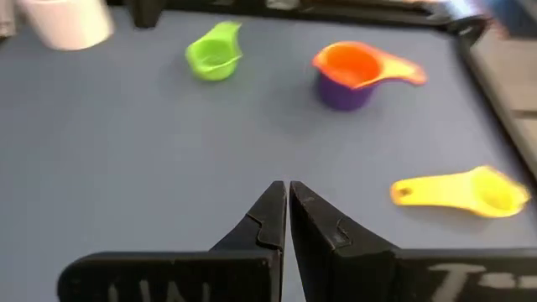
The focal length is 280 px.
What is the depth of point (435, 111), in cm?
38.6
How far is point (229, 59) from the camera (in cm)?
39.3
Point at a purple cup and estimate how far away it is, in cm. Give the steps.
Position in the image: (341, 97)
Endpoints: (316, 88), (368, 98)
Apparent size = sqrt((368 - 316)^2 + (98 - 88)^2) = 53 px
Actual size: about 6.9 cm
Distance = focal length * actual size / apparent size = 280 * 6.9 / 53 = 36.5 cm
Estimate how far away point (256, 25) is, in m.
0.48
